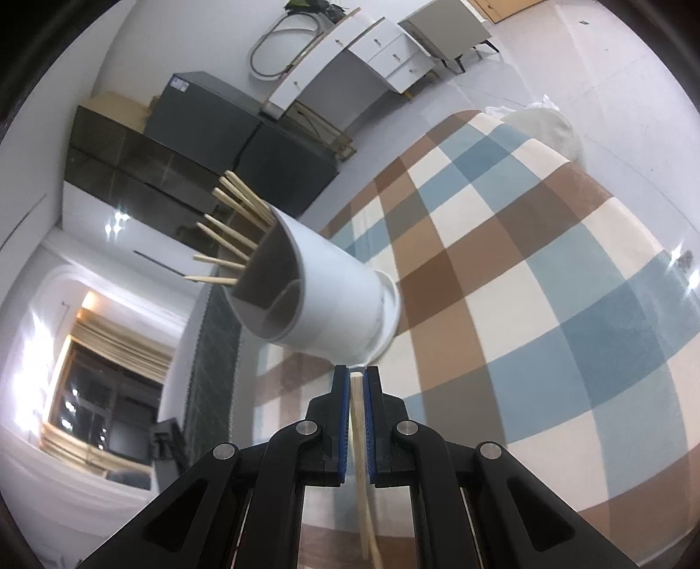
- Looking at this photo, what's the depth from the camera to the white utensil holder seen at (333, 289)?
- 217 mm, roughly.
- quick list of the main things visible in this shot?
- A checkered tablecloth, a light holder with sticks, a gripper, dark cabinets, white drawers and a window with curtains.
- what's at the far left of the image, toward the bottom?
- It's a window with curtains and a bright light reflection beside it.
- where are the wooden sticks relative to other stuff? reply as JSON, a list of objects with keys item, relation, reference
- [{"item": "several wooden sticks", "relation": "in", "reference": "white cylindrical holder"}, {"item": "pale wooden sticks", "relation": "between", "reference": "gripper fingers"}]
